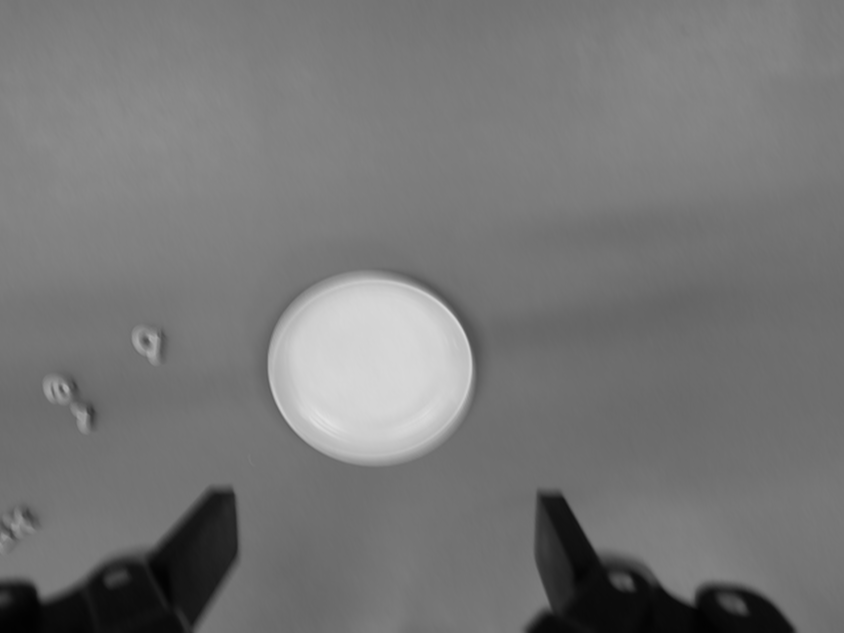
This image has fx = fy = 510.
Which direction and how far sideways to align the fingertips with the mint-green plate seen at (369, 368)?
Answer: 1.7in to the left
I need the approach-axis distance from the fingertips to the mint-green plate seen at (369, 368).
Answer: about 14.0in
